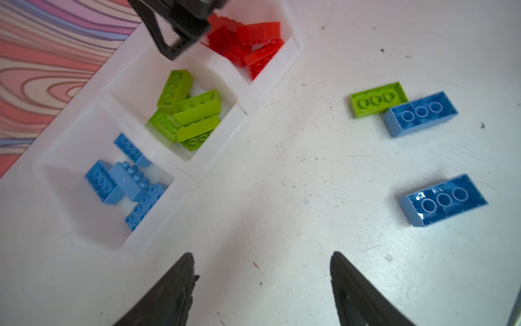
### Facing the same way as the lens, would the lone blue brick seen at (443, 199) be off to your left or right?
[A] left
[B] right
B

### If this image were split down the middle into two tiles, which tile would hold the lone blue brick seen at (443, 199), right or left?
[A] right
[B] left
A

